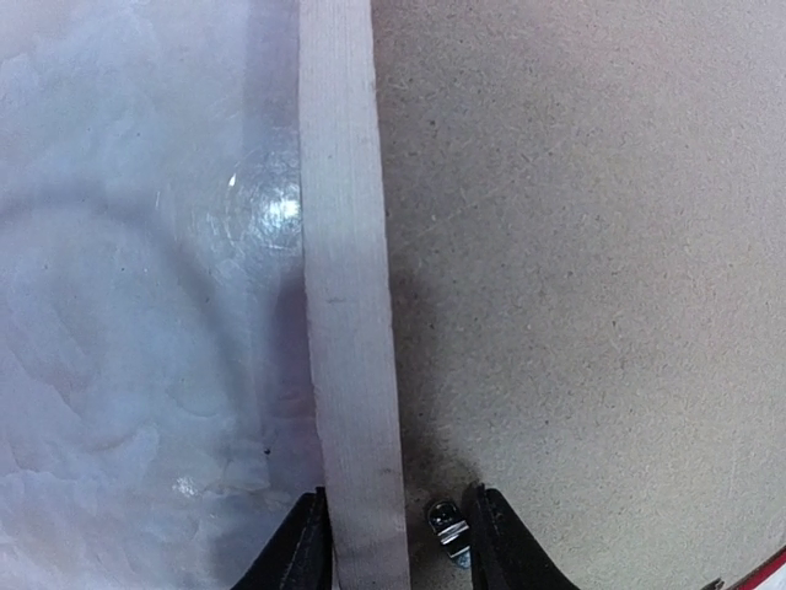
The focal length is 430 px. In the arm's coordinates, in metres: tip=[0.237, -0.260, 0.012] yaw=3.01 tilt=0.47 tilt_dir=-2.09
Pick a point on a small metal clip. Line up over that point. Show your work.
Small metal clip: at (448, 531)
Where the gripper would land: (399, 510)
Offset right in the image ≈ 0.013 m
Offset up in the image ≈ -0.008 m
Image right, in the arm's axes = (cos(yaw), sin(yaw)) = (cos(3.01), sin(3.01)) = (-0.991, 0.131)
Image up, in the arm's axes = (-sin(yaw), cos(yaw)) = (-0.131, -0.991)
Move = offset right × image right + offset up × image up = 0.013 × (-0.991, 0.131) + (-0.008) × (-0.131, -0.991) = (-0.012, 0.010) m
Target = tip + move = (0.237, -0.260) + (-0.012, 0.010) = (0.225, -0.250) m
Distance to move = √((-0.012)² + 0.010²) = 0.016 m
Lined up before moving (within 0.02 m)? 0.016 < 0.02, so yes
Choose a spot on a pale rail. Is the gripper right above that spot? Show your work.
Pale rail: at (350, 307)
Where the gripper would land: (399, 510)
Offset right in the image ≈ -0.010 m
Offset up in the image ≈ 0.049 m
Image right, in the arm's axes = (cos(yaw), sin(yaw)) = (cos(3.01), sin(3.01)) = (-0.991, 0.131)
Image up, in the arm's axes = (-sin(yaw), cos(yaw)) = (-0.131, -0.991)
Move = offset right × image right + offset up × image up = -0.010 × (-0.991, 0.131) + 0.049 × (-0.131, -0.991) = (0.003, -0.050) m
Target = tip + move = (0.237, -0.260) + (0.003, -0.050) = (0.240, -0.310) m
Distance to move = √(0.003² + (-0.050)²) = 0.050 m
Lined up (within 0.02 m)? 0.050 ≥ 0.02, so no
